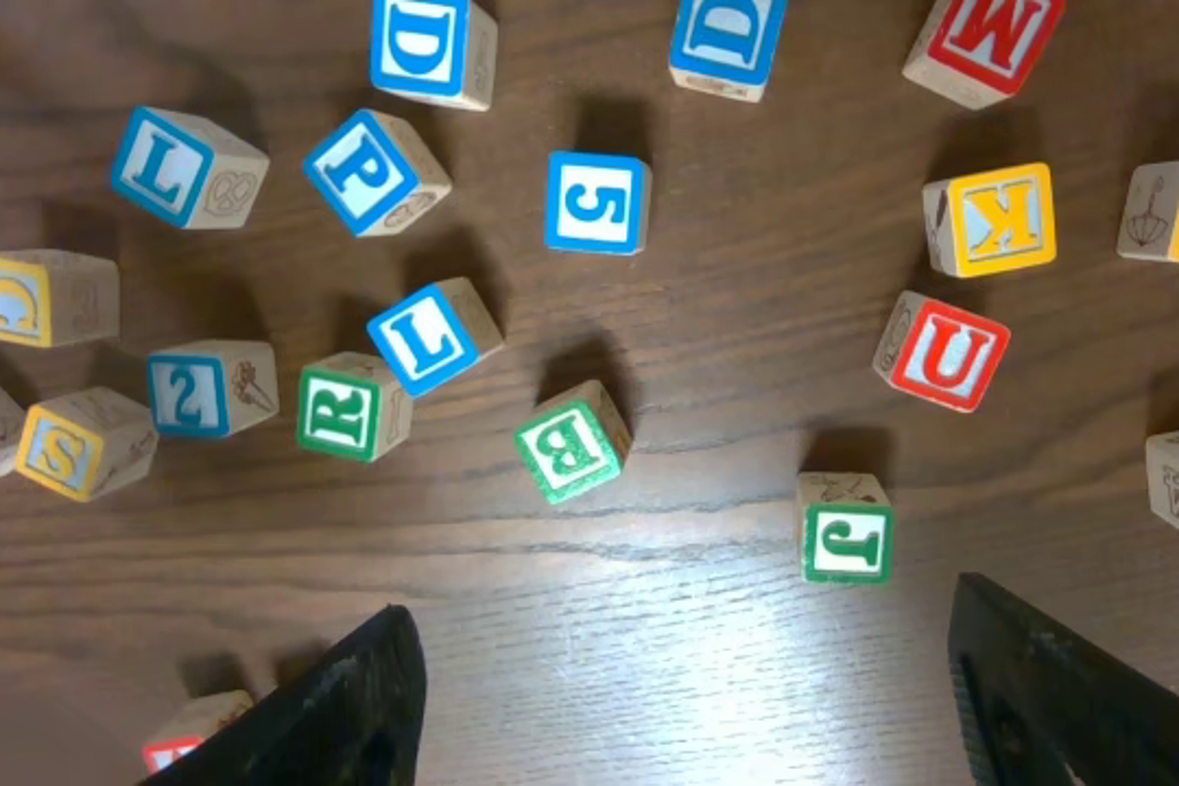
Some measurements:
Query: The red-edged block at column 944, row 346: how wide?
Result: The estimated width of the red-edged block at column 944, row 346 is 1.5 in.
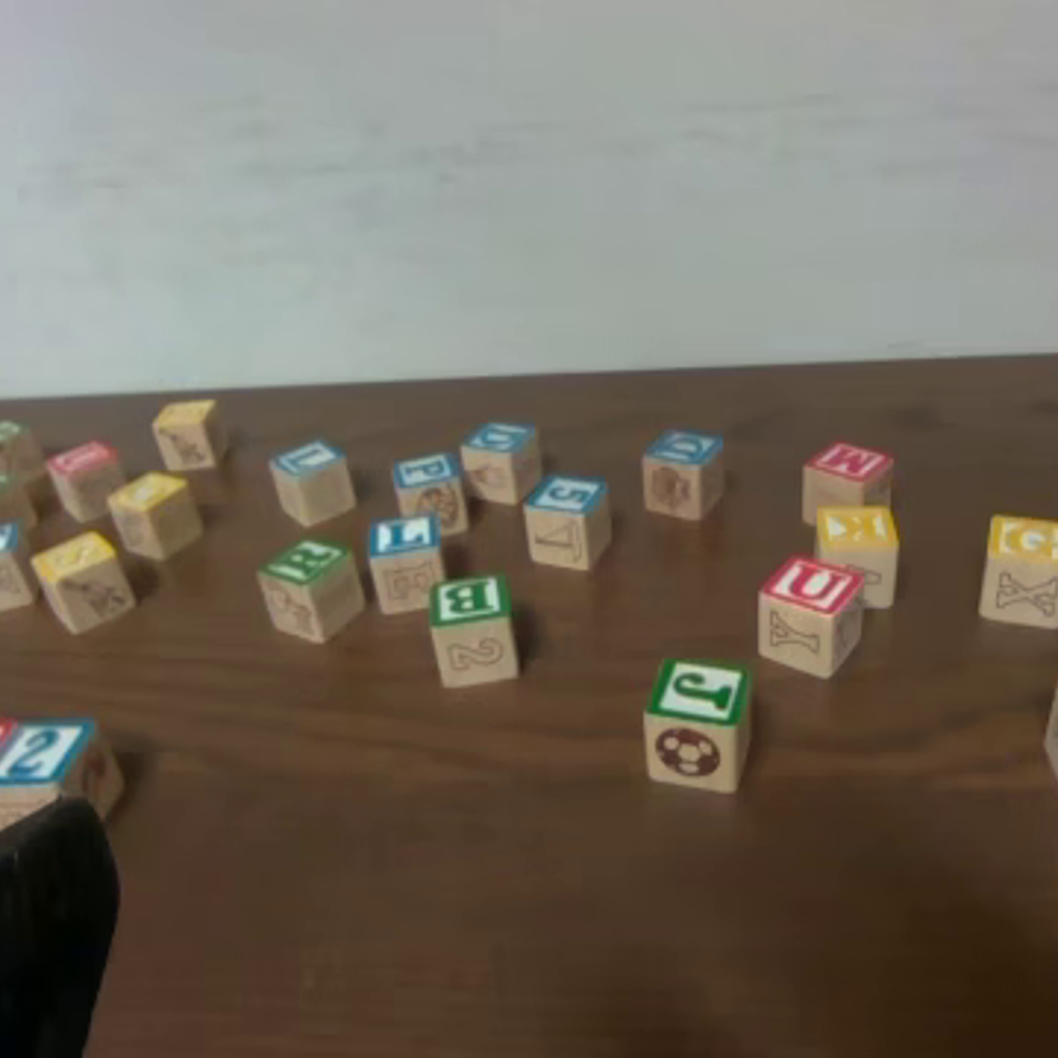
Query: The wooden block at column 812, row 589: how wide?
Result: The estimated width of the wooden block at column 812, row 589 is 1.5 in.
